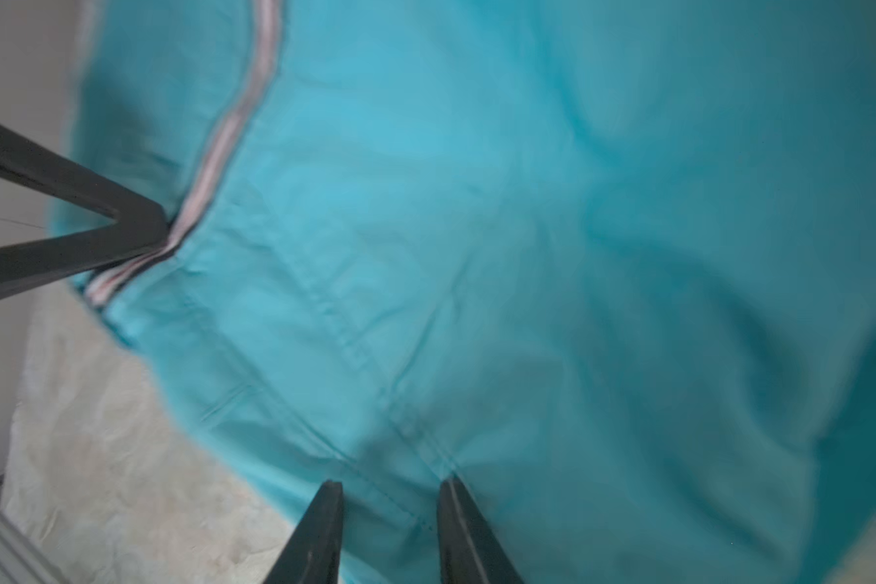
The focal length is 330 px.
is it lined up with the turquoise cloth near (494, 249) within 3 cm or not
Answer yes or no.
No
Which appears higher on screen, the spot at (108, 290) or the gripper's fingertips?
The spot at (108, 290)
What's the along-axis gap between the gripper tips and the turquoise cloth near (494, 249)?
4.2 cm
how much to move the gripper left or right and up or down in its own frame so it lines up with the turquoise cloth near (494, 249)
Right by 3.2 cm and up by 5.1 cm
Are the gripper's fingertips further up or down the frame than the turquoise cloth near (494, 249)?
Down
